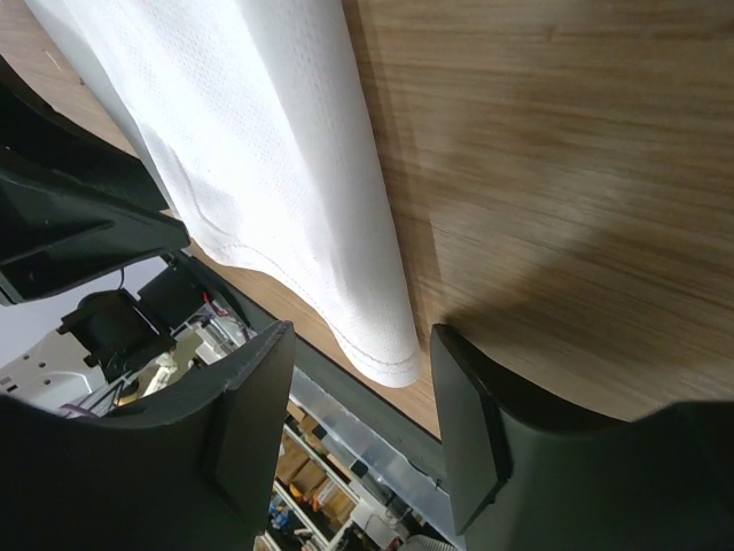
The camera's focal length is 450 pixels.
Judge whether the shirt at pixel (252,148) lies more than 5 centimeters away from the camera. yes
I'm trying to figure out if the spot at (594,398) or the spot at (322,475) is closer to the camera. Which? Answer in a sentence. Of the spot at (594,398) and the spot at (322,475), the lower depth value goes to the spot at (594,398).
What's the depth to the spot at (20,212)? Round it. Answer in a sentence. Relative to the camera, the spot at (20,212) sits at a depth of 20 centimeters.
I need to know: is the spot at (23,207) nearer the camera than the spot at (418,526) is? yes
Tell me the distance between the shirt at pixel (252,148) and the spot at (133,311). Round it. Answer in a sentence. The distance of the shirt at pixel (252,148) from the spot at (133,311) is about 43 centimeters.
